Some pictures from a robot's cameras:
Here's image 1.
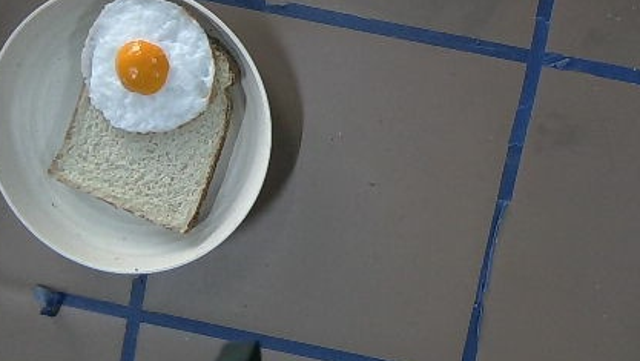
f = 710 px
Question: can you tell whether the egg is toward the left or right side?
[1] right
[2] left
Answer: 2

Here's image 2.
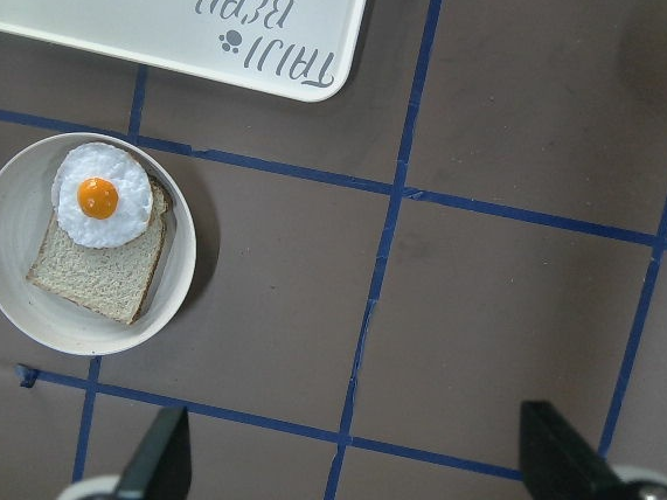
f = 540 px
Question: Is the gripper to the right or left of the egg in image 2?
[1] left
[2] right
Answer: 2

